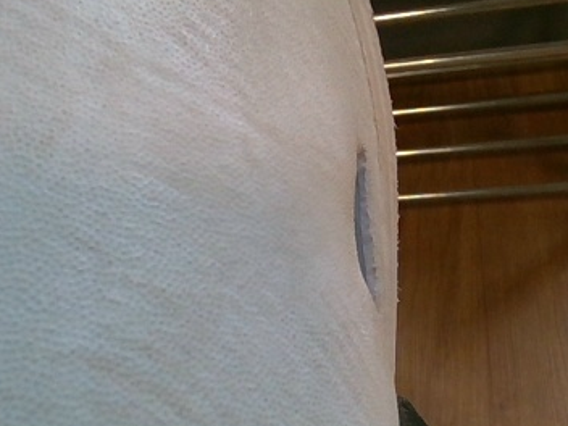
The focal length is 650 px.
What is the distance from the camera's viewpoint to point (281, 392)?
0.202ft

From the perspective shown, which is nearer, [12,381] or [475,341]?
[12,381]

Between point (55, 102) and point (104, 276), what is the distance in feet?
0.058

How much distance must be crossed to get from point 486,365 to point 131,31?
0.520m

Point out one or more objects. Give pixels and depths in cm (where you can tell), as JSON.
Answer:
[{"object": "shoe rack", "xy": [515, 52]}, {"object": "grey sneaker", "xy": [81, 254], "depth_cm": 5.9}]

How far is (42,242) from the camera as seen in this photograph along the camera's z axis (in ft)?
0.192

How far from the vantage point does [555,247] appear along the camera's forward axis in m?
0.579

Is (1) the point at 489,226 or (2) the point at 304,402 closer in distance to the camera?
(2) the point at 304,402

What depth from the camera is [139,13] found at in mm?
69

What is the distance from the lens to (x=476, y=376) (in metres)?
0.526

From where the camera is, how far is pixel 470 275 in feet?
1.926

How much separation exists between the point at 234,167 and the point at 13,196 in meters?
0.021

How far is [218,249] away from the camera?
0.062 metres

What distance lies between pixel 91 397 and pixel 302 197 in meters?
0.029

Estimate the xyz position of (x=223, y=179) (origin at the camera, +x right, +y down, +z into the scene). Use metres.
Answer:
(-0.006, -0.003, 0.065)

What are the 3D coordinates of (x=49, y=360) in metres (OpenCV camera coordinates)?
(-0.020, 0.013, 0.056)

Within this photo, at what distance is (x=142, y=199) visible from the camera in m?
0.061

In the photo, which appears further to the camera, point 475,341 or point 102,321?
point 475,341
